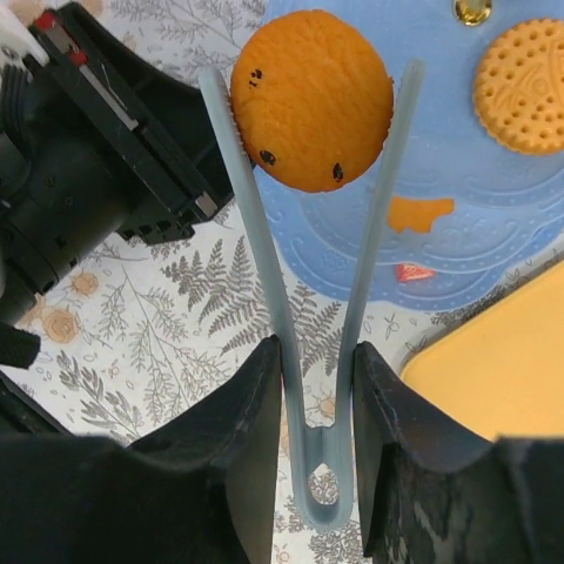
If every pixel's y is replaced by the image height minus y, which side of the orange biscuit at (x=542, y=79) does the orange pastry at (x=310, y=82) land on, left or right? left
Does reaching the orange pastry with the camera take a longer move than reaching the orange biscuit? no
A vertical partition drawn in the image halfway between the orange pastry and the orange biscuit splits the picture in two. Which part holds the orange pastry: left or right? left
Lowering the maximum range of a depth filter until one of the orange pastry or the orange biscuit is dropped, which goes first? the orange biscuit
